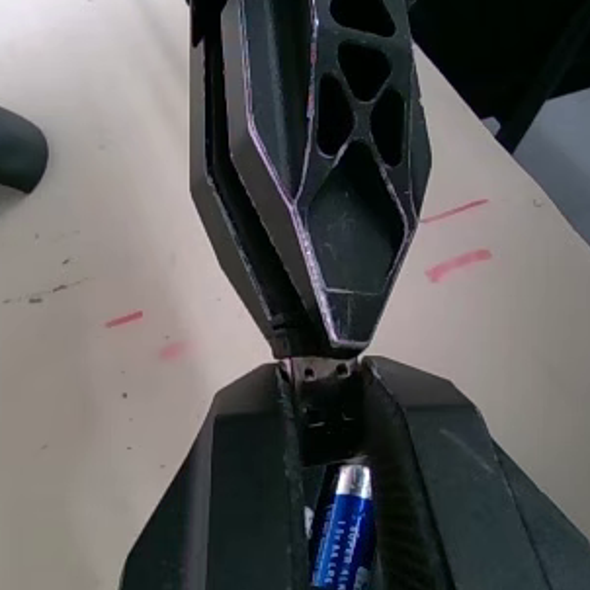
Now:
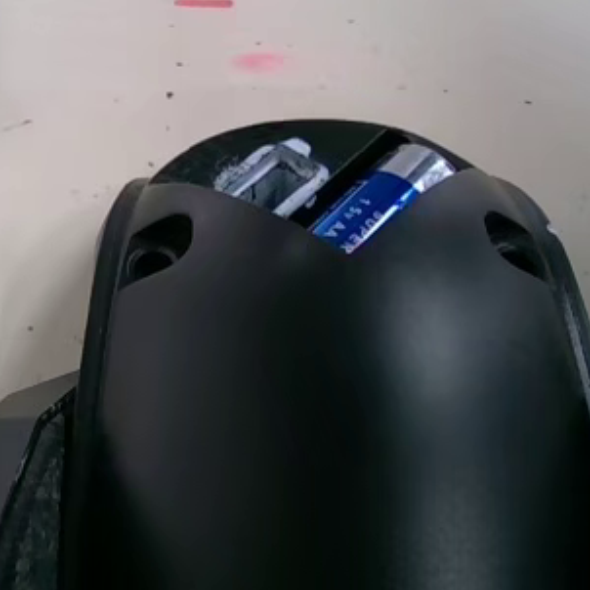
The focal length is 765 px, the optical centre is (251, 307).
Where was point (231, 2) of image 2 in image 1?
[141, 313]
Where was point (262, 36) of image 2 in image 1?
[168, 330]
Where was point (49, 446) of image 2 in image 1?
on the gripper
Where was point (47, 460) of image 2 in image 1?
on the gripper
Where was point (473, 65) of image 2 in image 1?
hidden
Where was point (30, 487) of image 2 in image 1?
on the gripper
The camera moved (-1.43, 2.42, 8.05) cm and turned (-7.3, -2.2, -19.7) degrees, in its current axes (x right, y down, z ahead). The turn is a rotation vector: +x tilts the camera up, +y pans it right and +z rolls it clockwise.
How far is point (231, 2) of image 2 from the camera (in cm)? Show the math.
Same point in image 1: (141, 313)
Lens distortion: small
Without the rotation = (141, 313) rotated by (7.3, 2.2, 19.7) degrees = (190, 184)
Parallax in y = 184 − 2 = 182 px
Pixels from centre = 184 − 307 = -123 px
Depth = (focal length × move down − pixels from centre × move ahead) ÷ parallax = (765 × 2.42 − (-123) × 8.05) ÷ 182 = (1851.3 − (-990.15)) ÷ 182 = 2841.45 ÷ 182 = 15.6 cm
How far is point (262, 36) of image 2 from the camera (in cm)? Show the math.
Same point in image 1: (168, 330)
Lens distortion: small
Without the rotation = (168, 330) rotated by (7.3, 2.2, 19.7) degrees = (210, 210)
Parallax in y = 210 − 36 = 174 px
Pixels from centre = 210 − 307 = -97 px
Depth = (focal length × move down − pixels from centre × move ahead) ÷ parallax = (765 × 2.42 − (-97) × 8.05) ÷ 174 = (1851.3 − (-780.85)) ÷ 174 = 2632.15 ÷ 174 = 15.1 cm
